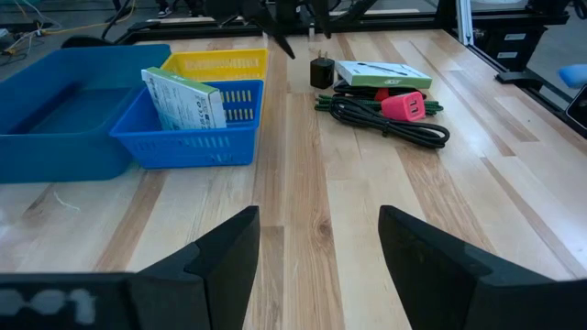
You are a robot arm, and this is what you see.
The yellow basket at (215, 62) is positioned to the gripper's left.
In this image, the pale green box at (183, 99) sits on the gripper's left.
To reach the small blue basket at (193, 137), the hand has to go left.
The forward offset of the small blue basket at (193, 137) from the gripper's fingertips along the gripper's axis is 19.9 cm.
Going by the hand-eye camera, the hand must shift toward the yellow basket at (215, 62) up.
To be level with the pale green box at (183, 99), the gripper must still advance 22.7 cm.
